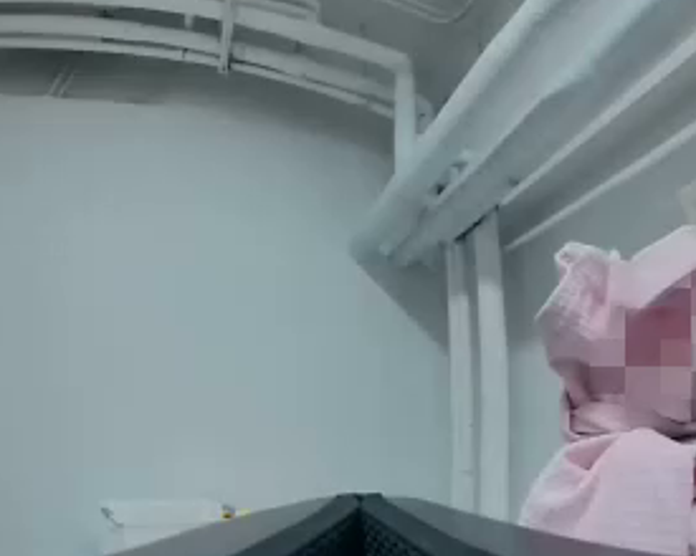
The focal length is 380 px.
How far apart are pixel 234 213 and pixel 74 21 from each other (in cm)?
108.4

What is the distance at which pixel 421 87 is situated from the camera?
183.9 centimetres

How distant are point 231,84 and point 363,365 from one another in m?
1.480

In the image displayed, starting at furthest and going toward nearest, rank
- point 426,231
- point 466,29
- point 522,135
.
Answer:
point 466,29 → point 426,231 → point 522,135

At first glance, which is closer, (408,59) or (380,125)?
(408,59)

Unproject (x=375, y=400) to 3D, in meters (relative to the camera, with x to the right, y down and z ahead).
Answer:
(0.109, 0.481, 1.443)

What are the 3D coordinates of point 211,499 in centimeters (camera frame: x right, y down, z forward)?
(-47.4, 75.5, 115.0)

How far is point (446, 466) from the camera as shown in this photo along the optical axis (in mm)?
1432

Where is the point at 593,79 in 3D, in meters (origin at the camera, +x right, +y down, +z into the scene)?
(0.566, -0.472, 0.753)

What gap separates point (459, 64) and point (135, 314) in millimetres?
1795

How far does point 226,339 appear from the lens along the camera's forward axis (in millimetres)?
1358

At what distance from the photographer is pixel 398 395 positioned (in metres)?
1.480

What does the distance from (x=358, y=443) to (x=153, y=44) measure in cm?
183.6

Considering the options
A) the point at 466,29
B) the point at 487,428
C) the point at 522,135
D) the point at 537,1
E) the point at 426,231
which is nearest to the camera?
the point at 537,1

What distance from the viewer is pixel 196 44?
4.617 feet

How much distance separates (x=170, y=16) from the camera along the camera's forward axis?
4.785ft

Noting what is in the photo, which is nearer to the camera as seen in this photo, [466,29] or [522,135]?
[522,135]

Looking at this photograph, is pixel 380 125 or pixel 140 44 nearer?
pixel 140 44

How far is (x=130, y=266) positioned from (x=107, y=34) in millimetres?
978

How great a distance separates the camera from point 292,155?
171.5cm

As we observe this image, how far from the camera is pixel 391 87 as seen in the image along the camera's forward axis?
1.623 metres

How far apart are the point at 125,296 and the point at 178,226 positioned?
34.5 centimetres

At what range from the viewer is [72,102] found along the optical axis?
4.880ft
